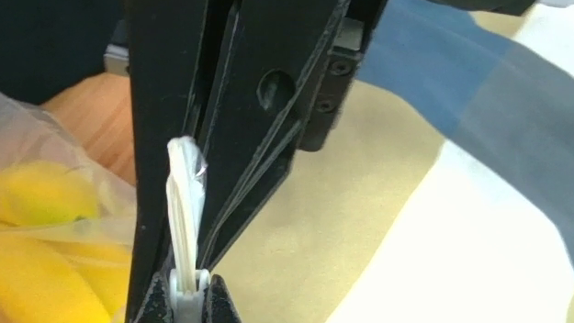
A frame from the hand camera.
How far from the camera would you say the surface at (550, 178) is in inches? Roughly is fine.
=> 18 inches
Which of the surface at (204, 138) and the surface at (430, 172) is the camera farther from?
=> The surface at (430, 172)
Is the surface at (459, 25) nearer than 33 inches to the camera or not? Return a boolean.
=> True
